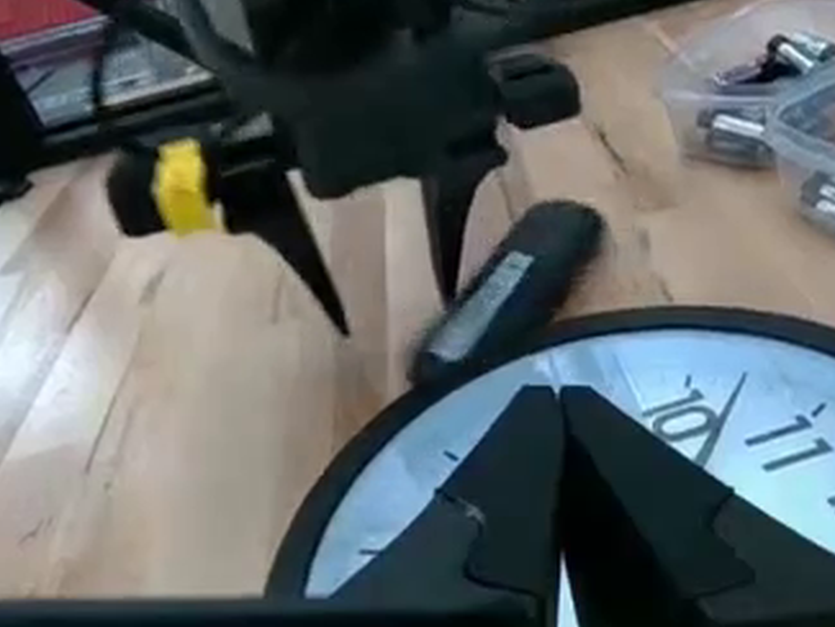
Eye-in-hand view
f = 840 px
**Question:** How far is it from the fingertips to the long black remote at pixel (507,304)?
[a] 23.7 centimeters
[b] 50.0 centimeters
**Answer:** a

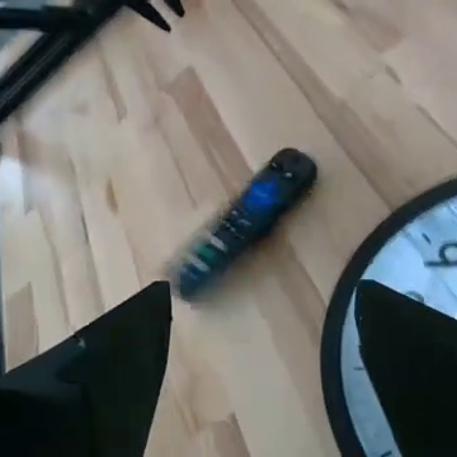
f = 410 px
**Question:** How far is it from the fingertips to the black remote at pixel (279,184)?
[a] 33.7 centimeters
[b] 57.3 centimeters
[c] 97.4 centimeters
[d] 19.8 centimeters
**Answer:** d

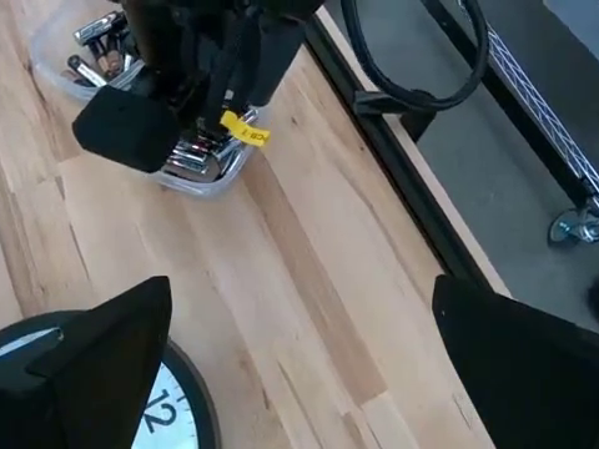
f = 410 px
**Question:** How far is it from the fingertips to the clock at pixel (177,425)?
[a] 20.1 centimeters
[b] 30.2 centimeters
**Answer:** a

